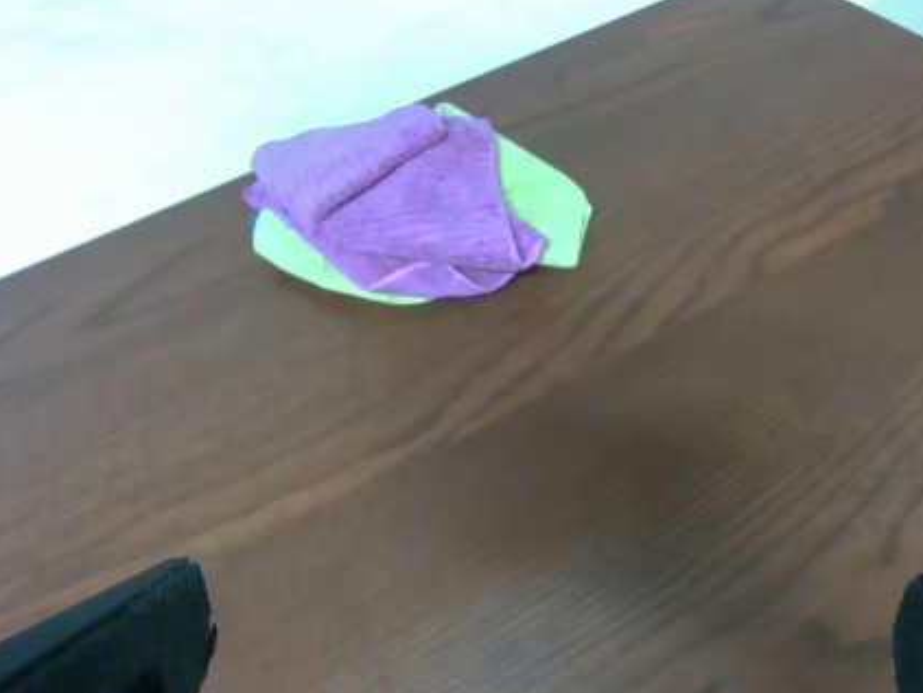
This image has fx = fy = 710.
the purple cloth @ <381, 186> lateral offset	4.3 inches left.
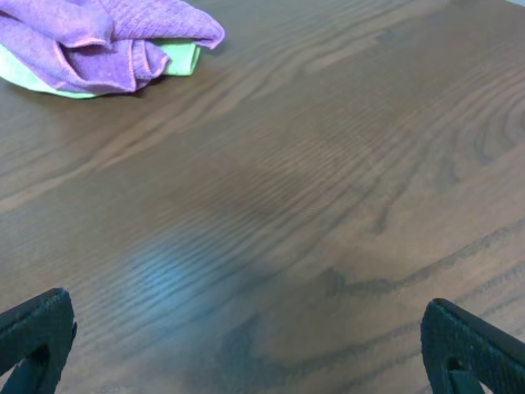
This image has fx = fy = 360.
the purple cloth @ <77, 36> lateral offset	6.5 inches left.
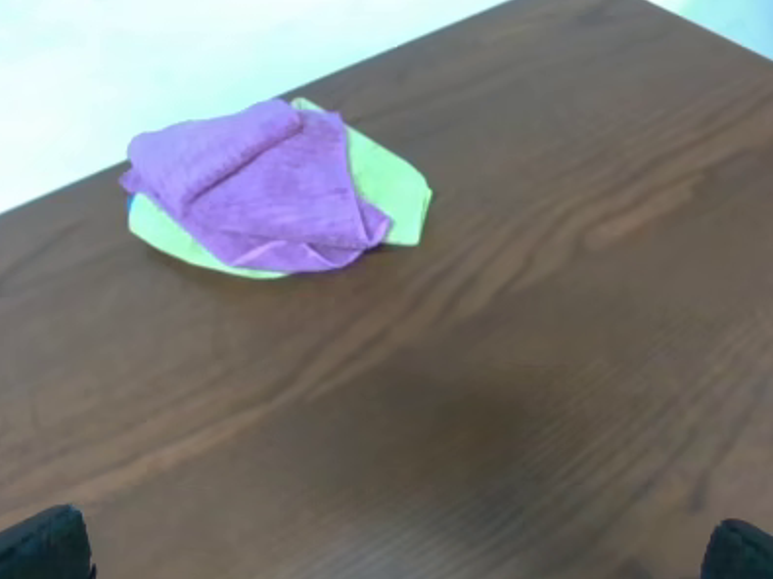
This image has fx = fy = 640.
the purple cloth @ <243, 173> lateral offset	4.3 inches left.
